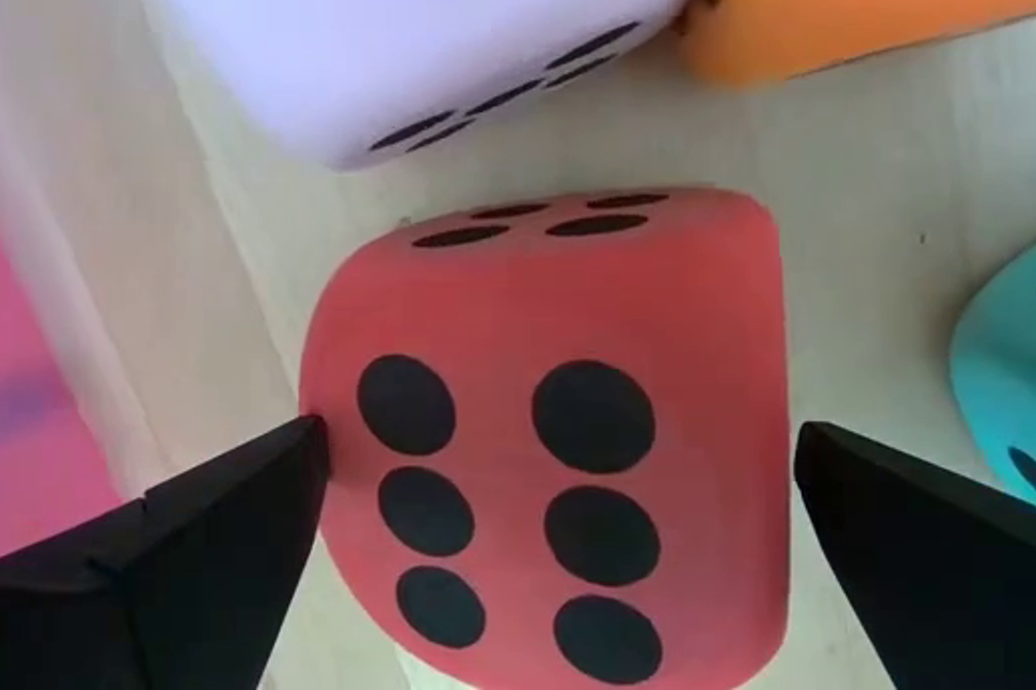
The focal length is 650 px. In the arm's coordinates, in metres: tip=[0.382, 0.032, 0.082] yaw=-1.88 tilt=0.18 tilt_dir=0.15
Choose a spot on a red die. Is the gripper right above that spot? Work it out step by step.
Red die: pixel (550, 510)
Spot straight below the gripper: (556, 449)
Offset right in the picture ≈ 0.000 m
Offset up in the picture ≈ -0.005 m
Picture right, in the arm's axes = (cos(yaw), sin(yaw)) = (cos(-1.88), sin(-1.88)) = (-0.304, -0.953)
Picture up, in the arm's axes = (-sin(yaw), cos(yaw)) = (0.953, -0.304)
Move = offset right × picture right + offset up × picture up = 0.000 × (-0.304, -0.953) + (-0.005) × (0.953, -0.304) = (-0.005, 0.002) m
Goal = tip + move = (0.382, 0.032) + (-0.005, 0.002) = (0.377, 0.034) m
Distance to move = √((-0.005)² + 0.002²) = 0.005 m
Lined up (within 0.02 m)? 0.005 < 0.02, so yes
